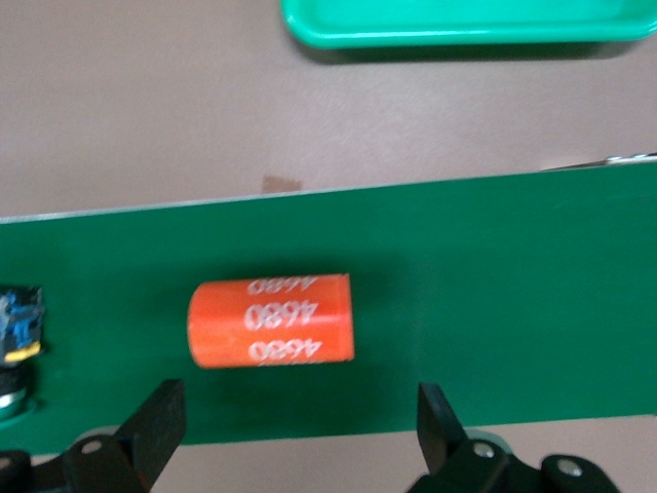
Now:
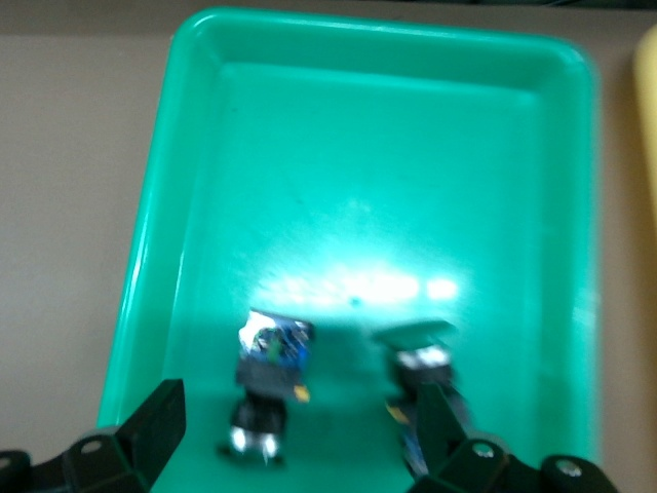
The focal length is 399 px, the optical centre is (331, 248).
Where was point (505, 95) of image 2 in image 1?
out of view
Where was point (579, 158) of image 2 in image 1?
out of view
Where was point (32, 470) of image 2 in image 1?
on the gripper
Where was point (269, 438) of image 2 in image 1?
out of view
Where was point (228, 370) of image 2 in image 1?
out of view
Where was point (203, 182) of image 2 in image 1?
out of view
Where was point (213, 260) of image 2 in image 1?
out of view
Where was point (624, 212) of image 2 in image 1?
out of view
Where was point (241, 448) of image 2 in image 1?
out of view
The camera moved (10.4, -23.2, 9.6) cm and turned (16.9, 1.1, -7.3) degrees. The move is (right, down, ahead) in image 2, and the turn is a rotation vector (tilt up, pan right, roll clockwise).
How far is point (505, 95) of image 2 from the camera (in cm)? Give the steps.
Match in image 1: out of view, so can't triangulate
Depth ≈ 25.9 cm
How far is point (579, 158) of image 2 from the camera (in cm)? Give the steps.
Match in image 1: out of view, so can't triangulate
Depth ≈ 22.7 cm
